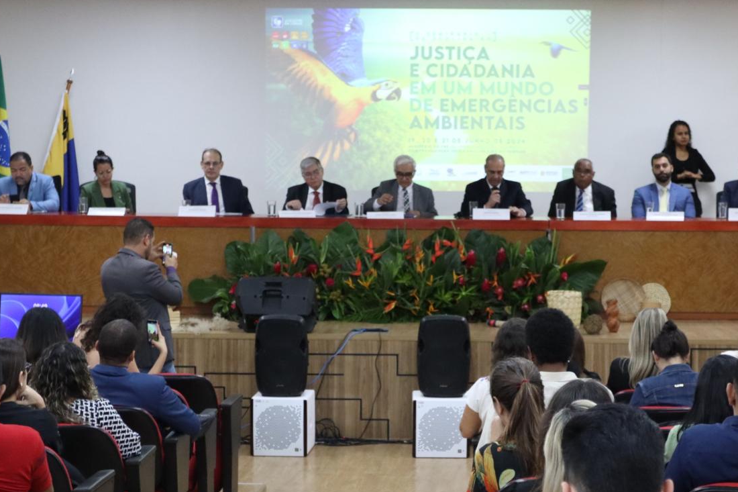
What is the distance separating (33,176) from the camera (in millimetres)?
9084

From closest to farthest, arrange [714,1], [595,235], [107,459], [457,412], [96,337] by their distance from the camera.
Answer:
[107,459]
[96,337]
[457,412]
[595,235]
[714,1]

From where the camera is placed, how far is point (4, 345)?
357cm

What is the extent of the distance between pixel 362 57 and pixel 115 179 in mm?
2728

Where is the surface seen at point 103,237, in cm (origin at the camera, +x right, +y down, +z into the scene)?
(-186, -6, 827)

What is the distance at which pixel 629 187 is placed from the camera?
11480 mm

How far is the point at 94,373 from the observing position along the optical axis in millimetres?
4655

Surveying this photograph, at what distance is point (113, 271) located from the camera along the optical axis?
6.13 metres

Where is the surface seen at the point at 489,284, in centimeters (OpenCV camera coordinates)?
(78, 25, 757)

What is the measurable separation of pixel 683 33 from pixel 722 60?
464mm

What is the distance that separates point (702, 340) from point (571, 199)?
8.04ft

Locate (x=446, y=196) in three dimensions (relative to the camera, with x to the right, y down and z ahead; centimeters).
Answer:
(76, -49, 1149)

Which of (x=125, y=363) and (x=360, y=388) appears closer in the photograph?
(x=125, y=363)

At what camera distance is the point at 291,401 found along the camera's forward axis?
6.91m

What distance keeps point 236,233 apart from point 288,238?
1.24 feet

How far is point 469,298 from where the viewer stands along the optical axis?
24.7 feet

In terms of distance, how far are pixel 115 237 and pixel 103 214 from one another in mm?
195

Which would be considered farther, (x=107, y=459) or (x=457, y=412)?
(x=457, y=412)

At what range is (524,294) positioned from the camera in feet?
25.0

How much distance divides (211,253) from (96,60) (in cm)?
433

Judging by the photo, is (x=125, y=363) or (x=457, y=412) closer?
(x=125, y=363)

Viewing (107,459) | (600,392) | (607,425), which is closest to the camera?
(607,425)

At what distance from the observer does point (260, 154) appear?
461 inches
